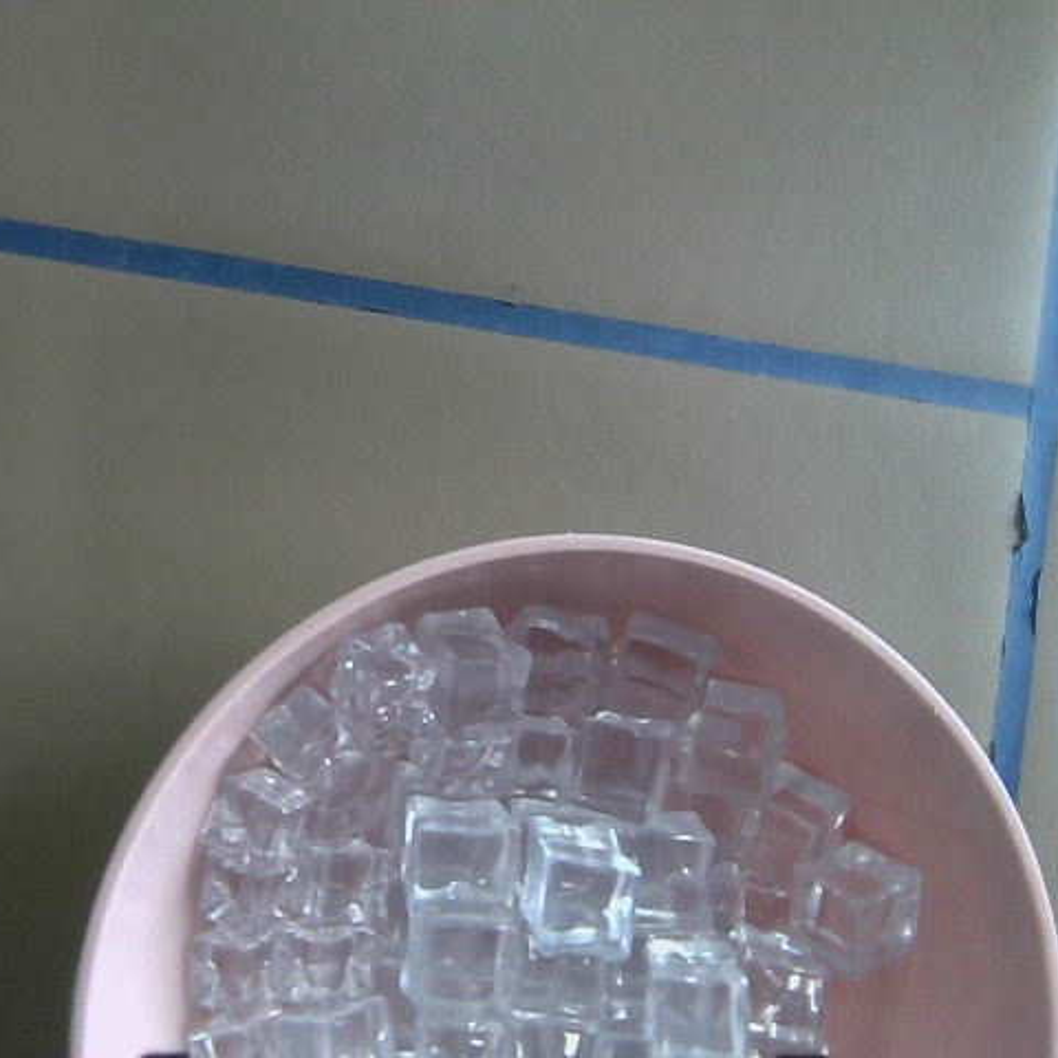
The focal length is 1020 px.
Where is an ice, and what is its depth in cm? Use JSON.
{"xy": [856, 898], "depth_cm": 25.0}
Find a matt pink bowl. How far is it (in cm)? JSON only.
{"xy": [977, 992], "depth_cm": 22.9}
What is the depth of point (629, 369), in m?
0.314
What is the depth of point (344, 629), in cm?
22.3
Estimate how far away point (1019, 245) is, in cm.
32.4
